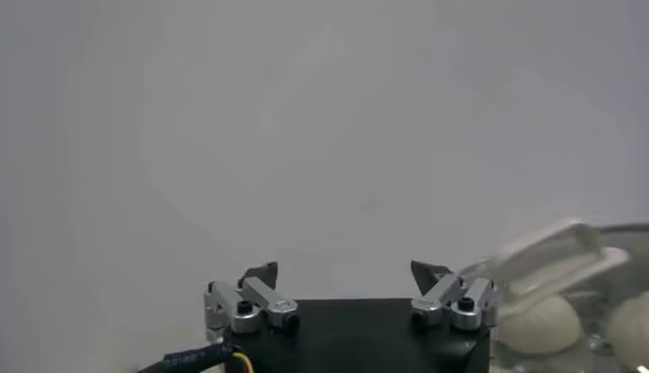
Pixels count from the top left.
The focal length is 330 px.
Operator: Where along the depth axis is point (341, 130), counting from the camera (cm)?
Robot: 59.6cm
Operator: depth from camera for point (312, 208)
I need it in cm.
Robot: 60.1cm
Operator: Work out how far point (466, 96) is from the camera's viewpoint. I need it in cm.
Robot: 59.3cm
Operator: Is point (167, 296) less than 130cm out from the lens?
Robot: yes
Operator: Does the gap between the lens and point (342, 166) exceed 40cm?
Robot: yes
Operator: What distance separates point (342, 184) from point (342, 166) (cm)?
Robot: 3.3cm
